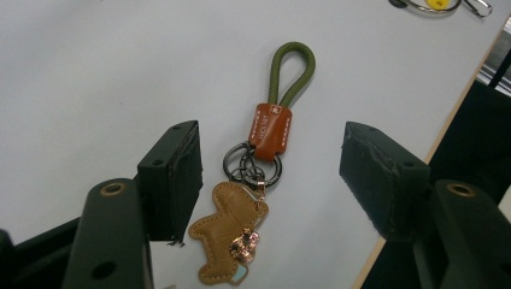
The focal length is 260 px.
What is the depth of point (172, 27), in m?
0.207
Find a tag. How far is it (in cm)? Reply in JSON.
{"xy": [269, 135], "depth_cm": 17.3}
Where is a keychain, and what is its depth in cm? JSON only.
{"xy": [224, 231], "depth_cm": 15.2}
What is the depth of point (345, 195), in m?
0.177
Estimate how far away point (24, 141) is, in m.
0.162
